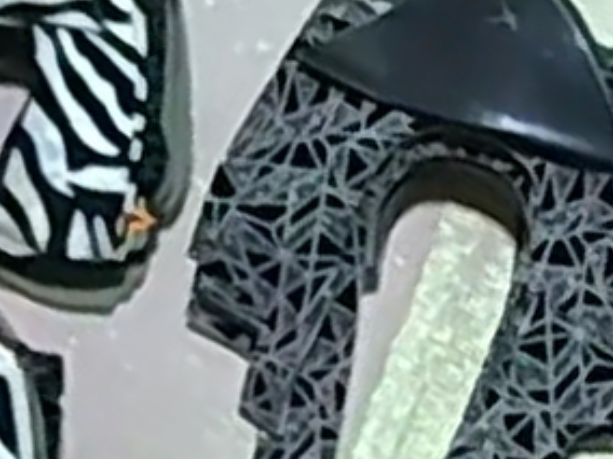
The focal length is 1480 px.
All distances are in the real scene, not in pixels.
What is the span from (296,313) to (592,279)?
119mm

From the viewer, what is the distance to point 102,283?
629mm

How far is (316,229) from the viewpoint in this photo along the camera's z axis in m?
0.588

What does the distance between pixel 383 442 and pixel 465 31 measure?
0.559 feet

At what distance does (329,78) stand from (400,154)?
40 millimetres

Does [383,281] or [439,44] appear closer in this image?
[439,44]

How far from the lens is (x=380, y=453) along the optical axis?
60.4 centimetres

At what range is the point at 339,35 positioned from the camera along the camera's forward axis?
0.583 metres

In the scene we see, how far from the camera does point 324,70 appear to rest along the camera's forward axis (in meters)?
0.584

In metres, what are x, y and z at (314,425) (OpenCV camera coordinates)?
(0.003, 0.079, 0.601)

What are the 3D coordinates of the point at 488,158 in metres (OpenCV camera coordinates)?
(0.072, -0.028, 0.582)

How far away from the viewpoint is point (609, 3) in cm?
67.8

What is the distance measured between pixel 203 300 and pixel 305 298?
0.054 m

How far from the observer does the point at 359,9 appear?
1.936ft

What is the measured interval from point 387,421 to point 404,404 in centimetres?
1.0

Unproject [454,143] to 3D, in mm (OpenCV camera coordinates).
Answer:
(58, -34, 582)

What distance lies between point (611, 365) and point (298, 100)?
160mm

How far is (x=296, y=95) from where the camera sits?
58.7cm

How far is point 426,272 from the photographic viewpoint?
634mm

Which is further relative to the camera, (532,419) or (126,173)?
(126,173)
